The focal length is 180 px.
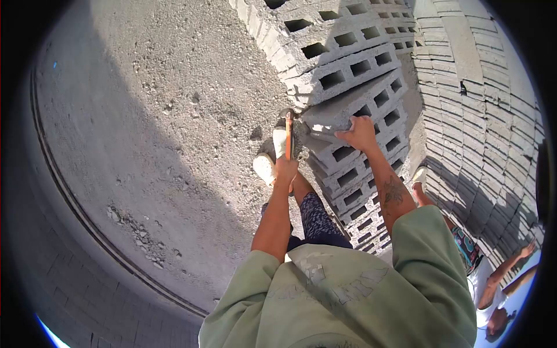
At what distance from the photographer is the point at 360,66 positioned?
1.351 feet

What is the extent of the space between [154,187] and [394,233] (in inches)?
49.37

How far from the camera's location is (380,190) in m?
0.346

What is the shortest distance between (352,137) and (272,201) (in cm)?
26.8

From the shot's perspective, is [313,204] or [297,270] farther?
[313,204]

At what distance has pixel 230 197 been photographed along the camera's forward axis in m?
1.095

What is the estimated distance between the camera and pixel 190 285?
4.927 ft

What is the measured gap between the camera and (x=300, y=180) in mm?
755

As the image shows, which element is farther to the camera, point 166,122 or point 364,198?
point 166,122

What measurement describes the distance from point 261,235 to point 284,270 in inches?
4.42

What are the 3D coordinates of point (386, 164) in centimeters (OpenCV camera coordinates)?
(23.8, -4.2, 33.4)

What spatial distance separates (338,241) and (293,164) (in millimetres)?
308

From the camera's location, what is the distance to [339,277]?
23.8 cm

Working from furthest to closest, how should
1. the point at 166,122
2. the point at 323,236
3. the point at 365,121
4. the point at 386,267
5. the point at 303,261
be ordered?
the point at 166,122 → the point at 323,236 → the point at 365,121 → the point at 303,261 → the point at 386,267

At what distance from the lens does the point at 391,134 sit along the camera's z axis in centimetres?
52.9

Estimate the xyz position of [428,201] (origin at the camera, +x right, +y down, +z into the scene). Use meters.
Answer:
(1.328, 0.152, 1.138)

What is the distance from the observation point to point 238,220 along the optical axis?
1.183 metres

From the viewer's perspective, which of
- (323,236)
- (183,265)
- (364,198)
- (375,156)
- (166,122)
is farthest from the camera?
(183,265)

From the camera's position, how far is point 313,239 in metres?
0.571

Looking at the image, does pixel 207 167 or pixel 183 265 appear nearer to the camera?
pixel 207 167

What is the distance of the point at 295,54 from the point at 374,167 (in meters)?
0.357

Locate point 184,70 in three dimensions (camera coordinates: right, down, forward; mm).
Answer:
(-486, -592, 693)

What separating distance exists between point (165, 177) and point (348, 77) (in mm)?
1088
